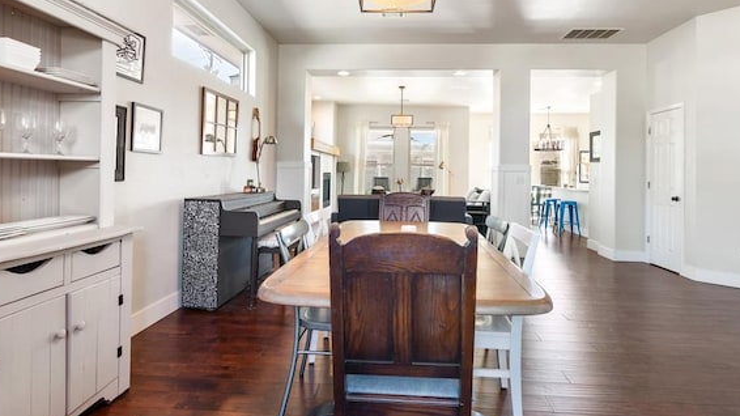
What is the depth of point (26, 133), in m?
1.772
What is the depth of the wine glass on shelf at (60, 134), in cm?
190.1
